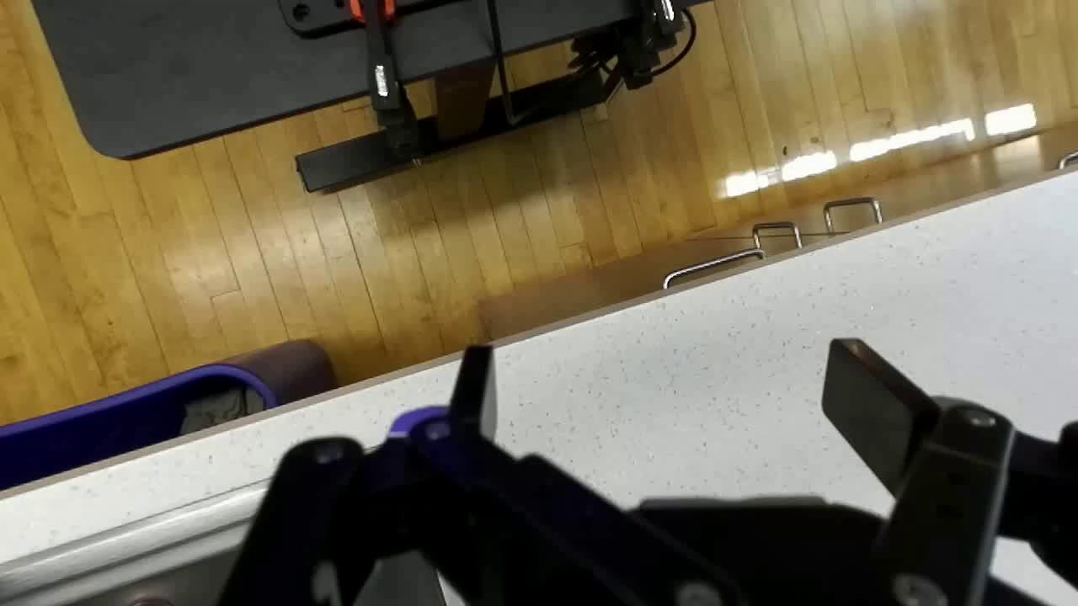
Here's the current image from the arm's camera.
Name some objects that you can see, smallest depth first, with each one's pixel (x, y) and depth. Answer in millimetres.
stainless steel sink: [184, 556], 414 mm
black desk: [140, 77], 421 mm
purple object: [152, 413], 806 mm

